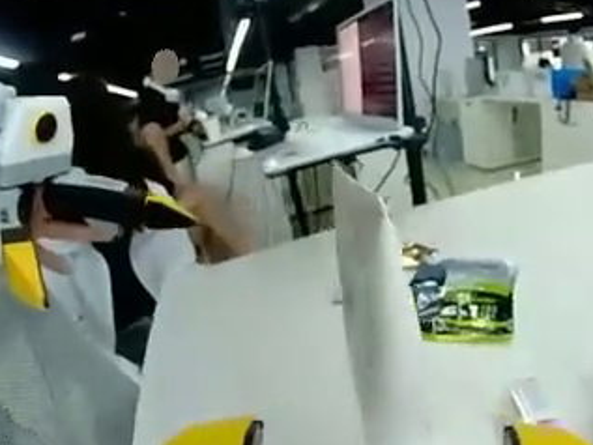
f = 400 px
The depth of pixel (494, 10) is 4.59 metres.
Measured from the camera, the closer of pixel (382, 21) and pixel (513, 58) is pixel (382, 21).
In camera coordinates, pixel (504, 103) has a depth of 3.28 metres.
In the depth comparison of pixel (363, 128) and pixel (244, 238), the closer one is pixel (363, 128).
